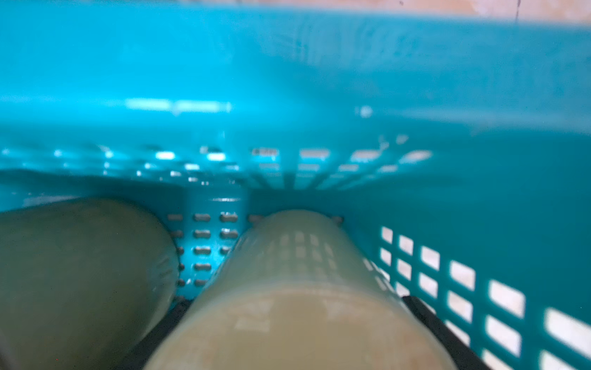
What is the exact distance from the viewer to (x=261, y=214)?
13.4 centimetres

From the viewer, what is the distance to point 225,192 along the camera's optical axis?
0.131 metres

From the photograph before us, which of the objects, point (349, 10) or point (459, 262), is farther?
point (349, 10)

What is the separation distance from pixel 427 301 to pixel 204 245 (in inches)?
4.43

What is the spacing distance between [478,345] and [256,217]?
0.339ft

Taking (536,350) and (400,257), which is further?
(400,257)

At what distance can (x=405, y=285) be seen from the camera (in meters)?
0.107

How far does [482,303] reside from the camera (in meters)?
0.074

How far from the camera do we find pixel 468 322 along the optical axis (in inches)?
3.08

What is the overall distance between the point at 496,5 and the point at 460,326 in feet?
0.522

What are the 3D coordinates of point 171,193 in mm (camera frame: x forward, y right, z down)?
(130, -69, 4)

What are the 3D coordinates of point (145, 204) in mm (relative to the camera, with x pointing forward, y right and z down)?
(131, -83, 10)

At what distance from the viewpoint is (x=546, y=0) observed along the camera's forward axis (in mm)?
134

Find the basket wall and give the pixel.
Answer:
(283, 65)

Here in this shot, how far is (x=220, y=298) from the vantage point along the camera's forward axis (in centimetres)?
5.1

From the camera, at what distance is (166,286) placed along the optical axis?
0.124 metres

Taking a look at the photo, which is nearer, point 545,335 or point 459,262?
point 545,335

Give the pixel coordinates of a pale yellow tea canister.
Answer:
(295,345)

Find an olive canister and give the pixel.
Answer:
(57,285)

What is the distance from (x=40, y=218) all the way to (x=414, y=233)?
143 mm
